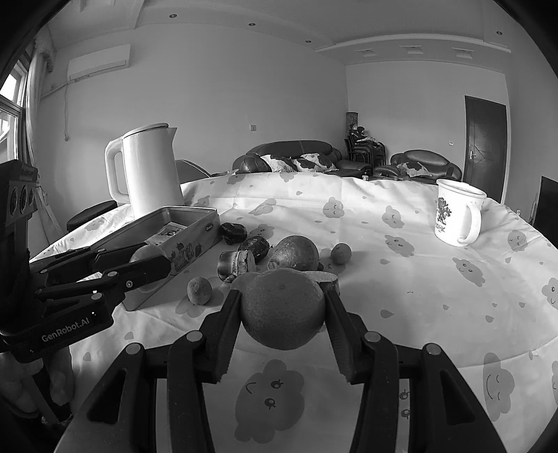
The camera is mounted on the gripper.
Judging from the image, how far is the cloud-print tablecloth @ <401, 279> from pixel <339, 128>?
roughly 451.6 centimetres
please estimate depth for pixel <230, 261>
roughly 22.0 centimetres
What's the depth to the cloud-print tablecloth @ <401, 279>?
roughly 21.5 centimetres
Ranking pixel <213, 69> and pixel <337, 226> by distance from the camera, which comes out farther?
pixel <213, 69>
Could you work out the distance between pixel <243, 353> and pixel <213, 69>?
roughly 318.4 centimetres
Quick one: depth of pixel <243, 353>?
roughly 15.0 centimetres
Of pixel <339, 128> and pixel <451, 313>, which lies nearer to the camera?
pixel <451, 313>
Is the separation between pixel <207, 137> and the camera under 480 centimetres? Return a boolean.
true
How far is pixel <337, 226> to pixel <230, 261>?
roughly 20.6 centimetres
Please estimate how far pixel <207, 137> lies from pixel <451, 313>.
roughly 287.9 centimetres
